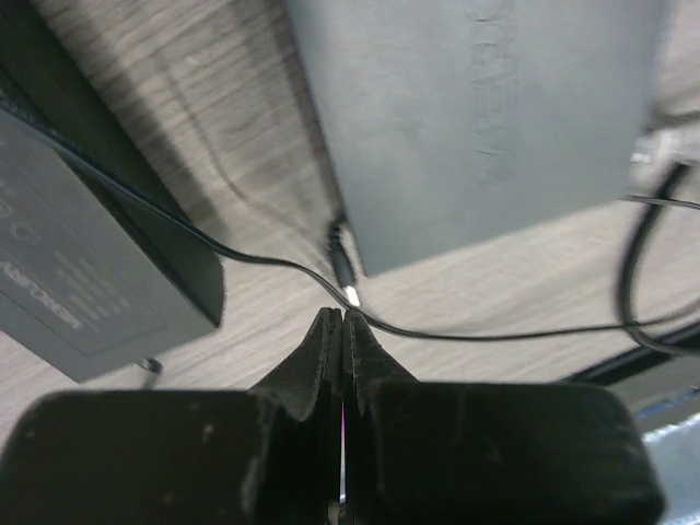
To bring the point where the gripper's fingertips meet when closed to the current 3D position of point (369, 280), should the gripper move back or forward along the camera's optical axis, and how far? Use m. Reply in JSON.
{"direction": "forward", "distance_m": 0.045}

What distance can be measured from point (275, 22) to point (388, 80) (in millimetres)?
40

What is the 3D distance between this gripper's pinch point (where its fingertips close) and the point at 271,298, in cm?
5.2

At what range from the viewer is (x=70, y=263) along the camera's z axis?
11.9 centimetres

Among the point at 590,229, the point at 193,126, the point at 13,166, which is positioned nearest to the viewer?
the point at 13,166

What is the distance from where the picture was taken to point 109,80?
0.406 feet

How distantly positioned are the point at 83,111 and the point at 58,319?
0.207 feet

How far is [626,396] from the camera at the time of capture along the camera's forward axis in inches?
12.53

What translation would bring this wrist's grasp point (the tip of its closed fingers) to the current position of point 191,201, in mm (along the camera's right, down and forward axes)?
(-54, -41, 4)

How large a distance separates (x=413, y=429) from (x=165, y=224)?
0.125m

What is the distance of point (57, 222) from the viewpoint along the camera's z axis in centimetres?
11.1

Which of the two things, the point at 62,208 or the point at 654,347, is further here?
the point at 654,347

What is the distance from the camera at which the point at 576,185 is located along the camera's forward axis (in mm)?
145

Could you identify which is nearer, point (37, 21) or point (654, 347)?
point (37, 21)

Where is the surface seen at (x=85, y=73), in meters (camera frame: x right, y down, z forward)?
(-0.076, -0.055, 0.121)

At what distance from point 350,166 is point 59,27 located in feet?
0.282

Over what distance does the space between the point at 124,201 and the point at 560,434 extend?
121mm

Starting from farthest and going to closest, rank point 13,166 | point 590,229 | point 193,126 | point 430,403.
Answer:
1. point 590,229
2. point 193,126
3. point 13,166
4. point 430,403

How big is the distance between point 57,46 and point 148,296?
0.072 m

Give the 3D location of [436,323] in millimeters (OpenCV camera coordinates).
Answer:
(44, 30, 222)

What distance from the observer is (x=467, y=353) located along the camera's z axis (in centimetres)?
24.6

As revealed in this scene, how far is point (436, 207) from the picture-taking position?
0.140 m

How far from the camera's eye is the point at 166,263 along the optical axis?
0.130m

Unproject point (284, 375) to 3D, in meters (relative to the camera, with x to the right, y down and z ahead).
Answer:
(-0.013, 0.022, 0.087)

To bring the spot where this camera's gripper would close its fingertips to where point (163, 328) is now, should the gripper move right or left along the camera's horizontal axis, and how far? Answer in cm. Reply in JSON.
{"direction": "left", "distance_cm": 5.8}

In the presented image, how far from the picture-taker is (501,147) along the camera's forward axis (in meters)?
0.131

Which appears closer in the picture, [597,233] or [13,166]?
[13,166]
